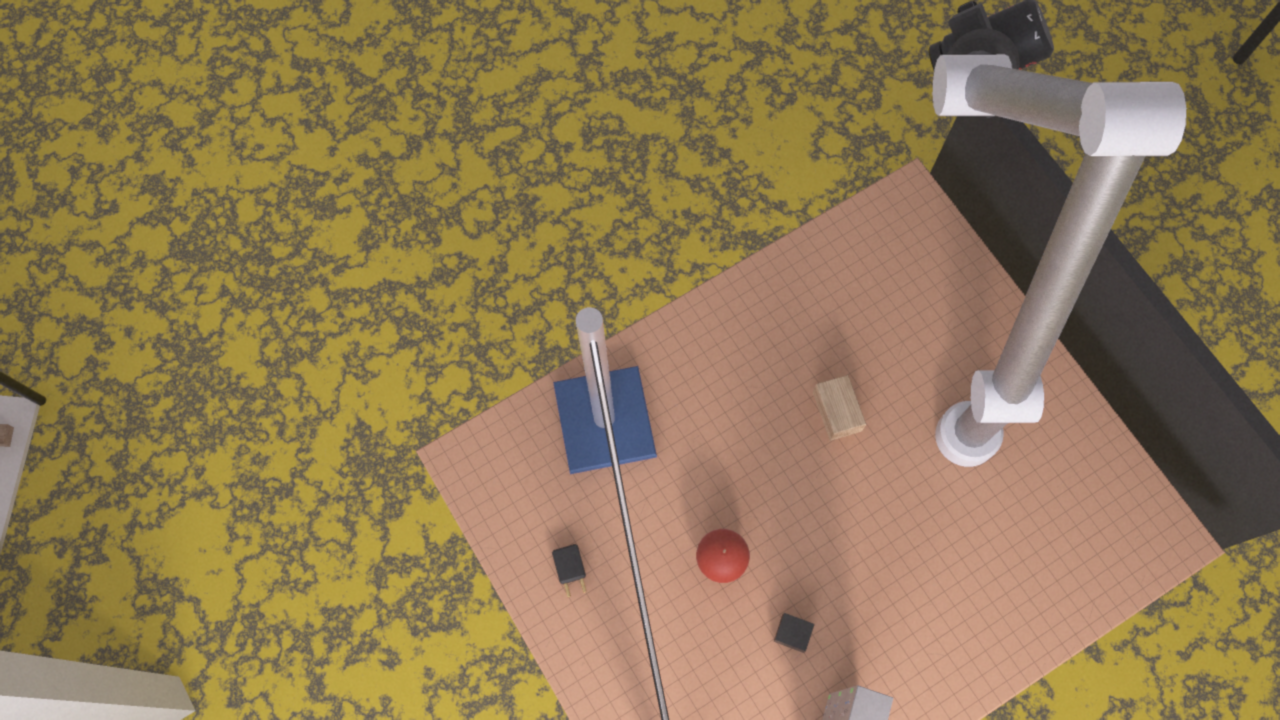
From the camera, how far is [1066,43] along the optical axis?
2.615 m

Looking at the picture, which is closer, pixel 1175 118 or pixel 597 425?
pixel 1175 118

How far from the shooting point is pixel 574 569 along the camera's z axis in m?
1.361

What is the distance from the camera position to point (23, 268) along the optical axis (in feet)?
8.120

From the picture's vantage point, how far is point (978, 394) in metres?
1.250

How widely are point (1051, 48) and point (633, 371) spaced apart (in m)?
0.598

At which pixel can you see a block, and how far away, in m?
[794, 632], 1.326 m

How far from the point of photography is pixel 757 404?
1435mm

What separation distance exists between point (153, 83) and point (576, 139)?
0.958 meters

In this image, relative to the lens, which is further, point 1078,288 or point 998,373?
point 998,373

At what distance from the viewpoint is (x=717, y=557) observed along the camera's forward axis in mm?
1321

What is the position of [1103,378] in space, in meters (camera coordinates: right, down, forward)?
(0.608, 0.024, 1.535)

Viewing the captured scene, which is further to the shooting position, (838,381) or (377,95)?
(377,95)

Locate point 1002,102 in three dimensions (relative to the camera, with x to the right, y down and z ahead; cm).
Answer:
(32.4, -23.0, 104.6)

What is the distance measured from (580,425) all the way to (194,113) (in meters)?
1.611

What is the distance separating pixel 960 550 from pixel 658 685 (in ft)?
1.515

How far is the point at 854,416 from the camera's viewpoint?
4.568 feet

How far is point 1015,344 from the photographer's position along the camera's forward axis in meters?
1.158
